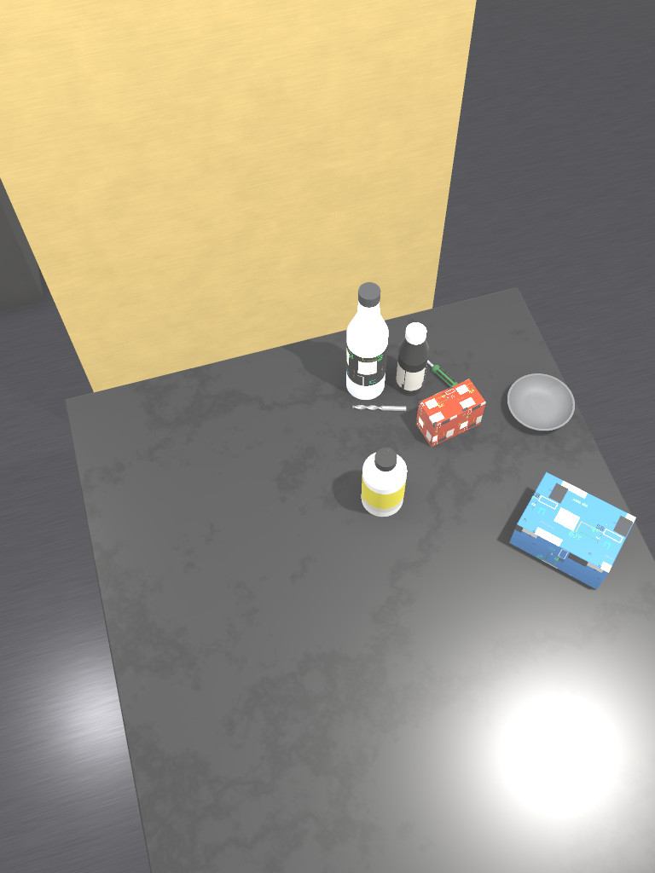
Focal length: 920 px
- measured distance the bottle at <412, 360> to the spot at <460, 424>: 0.12 m.
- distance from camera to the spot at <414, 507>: 1.34 m.
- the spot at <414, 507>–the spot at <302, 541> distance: 0.17 m.
